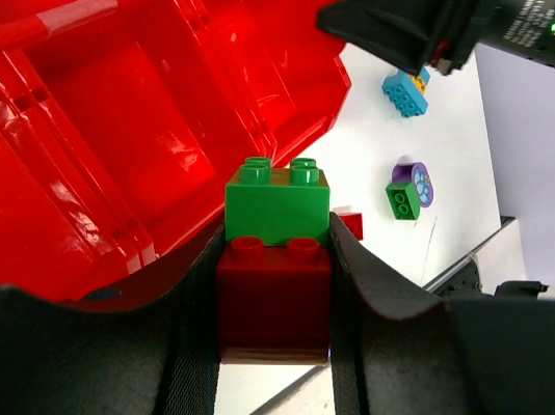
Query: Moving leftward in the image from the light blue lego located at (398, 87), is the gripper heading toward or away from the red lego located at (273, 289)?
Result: Toward
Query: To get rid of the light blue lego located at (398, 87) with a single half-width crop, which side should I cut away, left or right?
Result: Right
